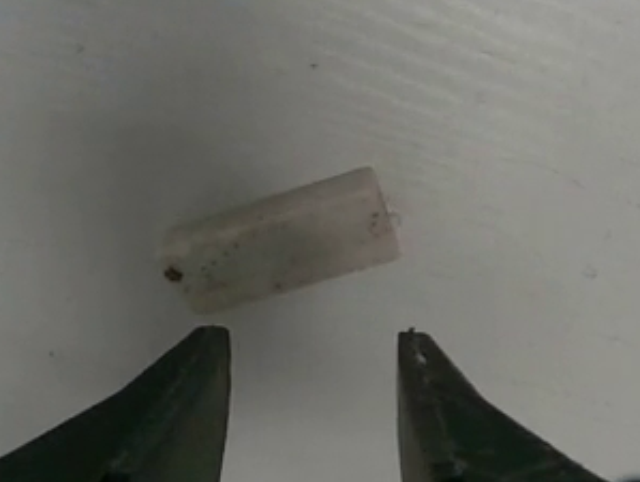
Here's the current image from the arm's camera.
### How far does the camera sit from the spot at pixel [18, 138]? Report lengths in cm.
Looking through the camera, the spot at pixel [18, 138] is about 19.1 centimeters away.

### The spot at pixel [296, 129] is how far from the spot at pixel [409, 255]? Report lengths in cm.
The Euclidean distance from the spot at pixel [409, 255] to the spot at pixel [296, 129] measures 4.4 centimeters.

### Depth to the spot at pixel [446, 429], please. Report lengths in cm.
Relative to the camera, the spot at pixel [446, 429] sits at a depth of 9.6 centimeters.

### The spot at pixel [514, 110] is less than 50 centimeters from camera, true? True or false?
true

### Camera distance of the spot at pixel [409, 255]? Report lengths in cm.
The camera is separated from the spot at pixel [409, 255] by 21.0 centimeters.

